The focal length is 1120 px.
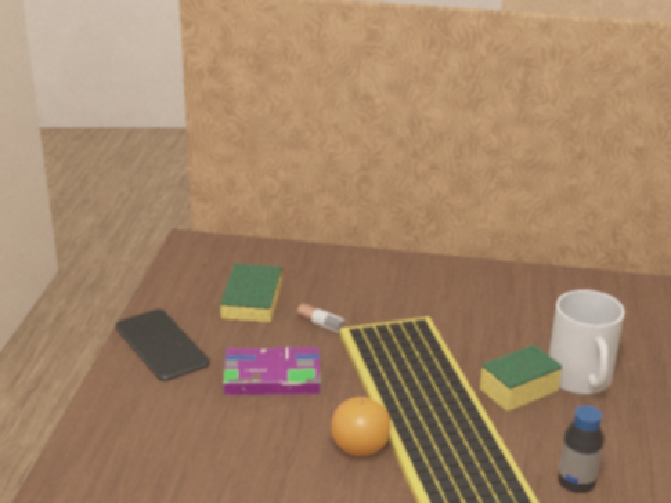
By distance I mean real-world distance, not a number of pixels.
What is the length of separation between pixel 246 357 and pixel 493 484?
37.8 cm

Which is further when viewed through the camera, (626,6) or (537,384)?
(626,6)

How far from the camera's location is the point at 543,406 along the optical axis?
1.43 metres

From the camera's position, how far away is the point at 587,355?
142.1 cm

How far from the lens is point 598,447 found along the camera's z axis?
49.45 inches

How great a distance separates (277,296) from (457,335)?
0.879ft

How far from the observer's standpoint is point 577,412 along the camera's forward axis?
4.125 feet

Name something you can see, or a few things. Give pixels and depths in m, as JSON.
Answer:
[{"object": "battery", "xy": [321, 318], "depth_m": 1.562}, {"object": "sponge", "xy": [251, 292], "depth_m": 1.597}, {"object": "mug", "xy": [585, 343], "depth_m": 1.412}, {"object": "bottle", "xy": [581, 451], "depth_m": 1.256}]

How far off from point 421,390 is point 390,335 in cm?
12.8

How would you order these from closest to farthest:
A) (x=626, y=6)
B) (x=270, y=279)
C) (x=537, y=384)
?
(x=537, y=384), (x=270, y=279), (x=626, y=6)

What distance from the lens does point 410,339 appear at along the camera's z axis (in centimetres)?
152.5

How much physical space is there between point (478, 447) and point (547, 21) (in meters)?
0.70

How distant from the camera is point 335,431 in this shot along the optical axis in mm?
1317

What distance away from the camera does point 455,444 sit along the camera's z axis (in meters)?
1.33

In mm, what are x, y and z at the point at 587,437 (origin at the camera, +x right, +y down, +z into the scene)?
(282, 209, 1251)

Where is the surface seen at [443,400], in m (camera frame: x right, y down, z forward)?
(0.136, 0.188, 1.410)

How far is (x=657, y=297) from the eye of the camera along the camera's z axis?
5.435 feet
